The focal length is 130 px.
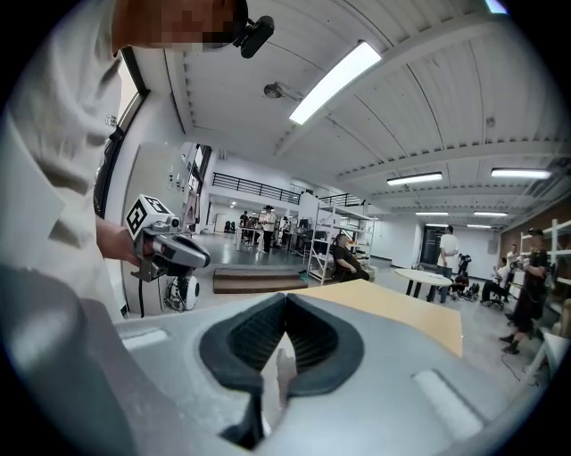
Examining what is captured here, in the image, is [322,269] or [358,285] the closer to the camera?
[358,285]

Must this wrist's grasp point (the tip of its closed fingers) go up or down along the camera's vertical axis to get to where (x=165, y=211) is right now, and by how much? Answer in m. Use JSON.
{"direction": "up", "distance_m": 0.090}

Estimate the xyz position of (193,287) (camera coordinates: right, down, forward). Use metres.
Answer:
(-1.183, 0.760, 1.419)

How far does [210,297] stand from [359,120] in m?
3.61

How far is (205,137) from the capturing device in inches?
86.33

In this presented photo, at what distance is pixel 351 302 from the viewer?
2.679 ft

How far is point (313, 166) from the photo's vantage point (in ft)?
11.05

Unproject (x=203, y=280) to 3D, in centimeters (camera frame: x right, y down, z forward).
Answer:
(-158.6, 103.0, 224.1)

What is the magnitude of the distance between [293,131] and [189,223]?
2.94 metres

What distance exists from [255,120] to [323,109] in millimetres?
1251

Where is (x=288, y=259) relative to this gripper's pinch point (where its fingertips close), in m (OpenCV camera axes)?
(0.072, 0.956, 4.021)

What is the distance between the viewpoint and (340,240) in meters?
2.67

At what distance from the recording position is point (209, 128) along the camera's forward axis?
2.16m

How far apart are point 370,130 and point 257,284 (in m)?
3.41

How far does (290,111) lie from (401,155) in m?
2.31

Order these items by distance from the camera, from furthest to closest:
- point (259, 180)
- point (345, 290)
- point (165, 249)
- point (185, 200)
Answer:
1. point (259, 180)
2. point (185, 200)
3. point (345, 290)
4. point (165, 249)

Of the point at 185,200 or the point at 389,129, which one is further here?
the point at 185,200

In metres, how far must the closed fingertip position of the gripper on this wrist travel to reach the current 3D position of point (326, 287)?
1.11

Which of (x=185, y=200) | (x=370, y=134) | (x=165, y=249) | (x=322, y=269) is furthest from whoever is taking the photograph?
(x=322, y=269)

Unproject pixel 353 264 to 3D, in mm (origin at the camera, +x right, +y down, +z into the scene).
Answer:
(1331, 727, 2451)

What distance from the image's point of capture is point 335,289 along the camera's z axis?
1035 millimetres

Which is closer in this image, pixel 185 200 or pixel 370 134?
pixel 370 134

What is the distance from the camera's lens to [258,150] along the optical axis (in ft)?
8.80

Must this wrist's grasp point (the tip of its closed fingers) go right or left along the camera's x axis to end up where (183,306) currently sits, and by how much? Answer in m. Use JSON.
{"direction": "left", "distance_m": 1.298}

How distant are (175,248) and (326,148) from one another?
3.08 meters

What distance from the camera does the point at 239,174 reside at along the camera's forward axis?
17.224 ft

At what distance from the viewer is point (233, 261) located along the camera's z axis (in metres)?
3.01
